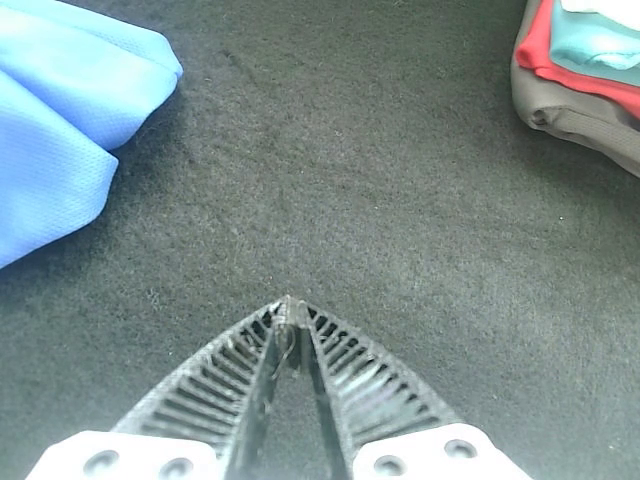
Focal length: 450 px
viewer distance to point 435,70 (meters) = 0.243
point 423,259 observed depth (meters) = 0.193
point 364,85 to point 302,198 straight line (meters) = 0.075
true distance point 435,70 to point 423,259 (meters) = 0.111
farther one between point 557,347 and point 342,147 = point 342,147
